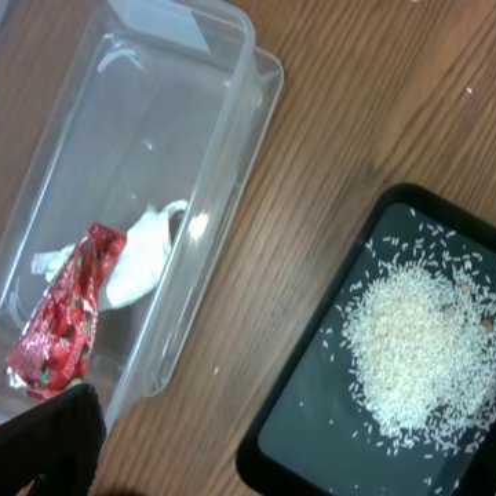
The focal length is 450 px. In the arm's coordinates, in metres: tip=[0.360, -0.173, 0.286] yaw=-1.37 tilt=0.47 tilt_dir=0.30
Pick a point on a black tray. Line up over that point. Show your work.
Black tray: at (303, 456)
Spot straight below the gripper: (330, 299)
Gap right in the image ≈ -0.021 m
Gap up in the image ≈ -0.135 m
Image right, in the arm's axes = (cos(yaw), sin(yaw)) = (cos(-1.37), sin(-1.37)) = (0.199, -0.980)
Image up, in the arm's axes = (-sin(yaw), cos(yaw)) = (0.980, 0.199)
Move = gap right × image right + gap up × image up = -0.021 × (0.199, -0.980) + (-0.135) × (0.980, 0.199) = (-0.136, -0.006) m
Goal = tip + move = (0.360, -0.173) + (-0.136, -0.006) = (0.224, -0.179) m
Distance to move = √((-0.136)² + (-0.006)²) = 0.136 m
Lined up to begin with (within 0.02 m)? 0.136 ≥ 0.02, so no
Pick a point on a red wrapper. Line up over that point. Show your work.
Red wrapper: at (48, 357)
Spot straight below the gripper: (330, 299)
Gap right in the image ≈ -0.205 m
Gap up in the image ≈ -0.041 m
Image right, in the arm's axes = (cos(yaw), sin(yaw)) = (cos(-1.37), sin(-1.37)) = (0.199, -0.980)
Image up, in the arm's axes = (-sin(yaw), cos(yaw)) = (0.980, 0.199)
Move = gap right × image right + gap up × image up = -0.205 × (0.199, -0.980) + (-0.041) × (0.980, 0.199) = (-0.081, 0.193) m
Goal = tip + move = (0.360, -0.173) + (-0.081, 0.193) = (0.279, 0.020) m
Distance to move = √((-0.081)² + 0.193²) = 0.209 m
Lined up to begin with (within 0.02 m)? 0.209 ≥ 0.02, so no
